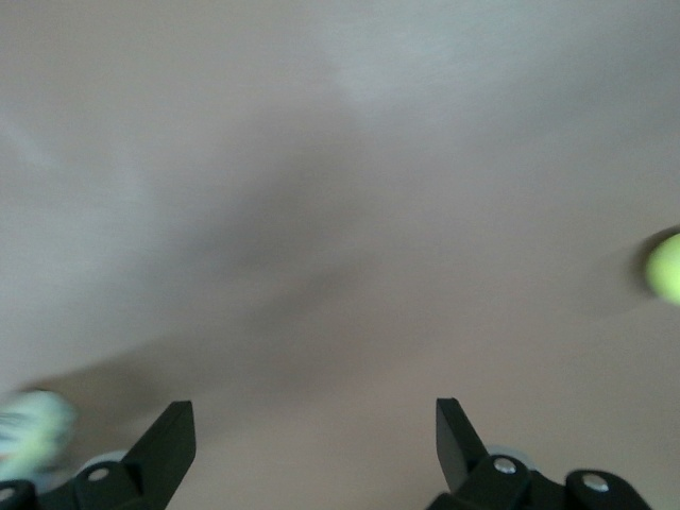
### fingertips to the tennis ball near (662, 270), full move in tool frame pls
Go 28.9 cm right, 2.6 cm up and 18.9 cm forward.

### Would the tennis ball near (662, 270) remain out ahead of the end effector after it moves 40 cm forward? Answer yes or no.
no

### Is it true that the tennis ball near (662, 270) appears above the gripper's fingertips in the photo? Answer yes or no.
Yes.

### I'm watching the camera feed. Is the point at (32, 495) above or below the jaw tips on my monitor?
The point at (32, 495) appears below the jaw tips in the image.

